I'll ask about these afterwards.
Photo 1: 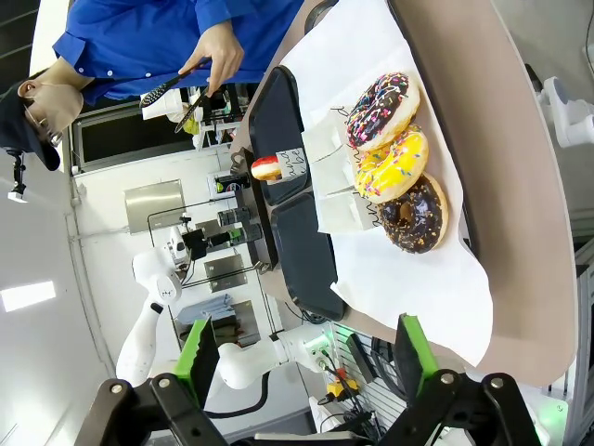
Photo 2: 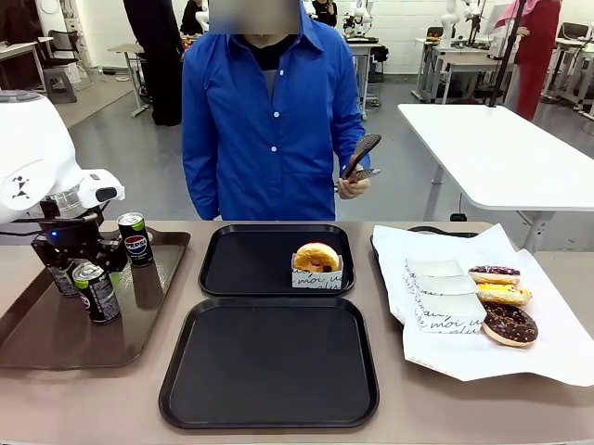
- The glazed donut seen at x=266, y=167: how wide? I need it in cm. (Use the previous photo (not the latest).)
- Approx. 4.8 centimetres
